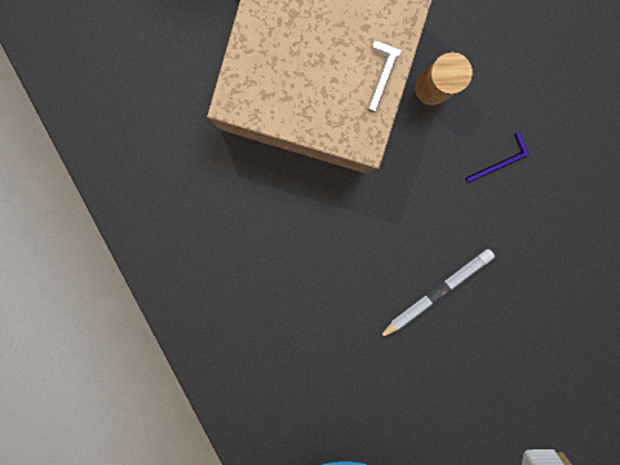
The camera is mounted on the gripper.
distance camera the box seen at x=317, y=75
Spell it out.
Twelve inches
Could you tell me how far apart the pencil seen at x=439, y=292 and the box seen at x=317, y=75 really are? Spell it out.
Seven inches
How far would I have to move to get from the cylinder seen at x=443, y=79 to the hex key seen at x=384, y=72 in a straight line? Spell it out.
Two inches
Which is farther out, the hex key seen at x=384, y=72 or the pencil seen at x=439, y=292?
The pencil
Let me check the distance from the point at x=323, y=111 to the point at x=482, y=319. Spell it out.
Eight inches
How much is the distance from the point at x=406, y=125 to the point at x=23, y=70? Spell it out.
Eleven inches
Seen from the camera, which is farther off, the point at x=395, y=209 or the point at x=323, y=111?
The point at x=395, y=209
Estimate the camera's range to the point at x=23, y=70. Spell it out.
Fifteen inches
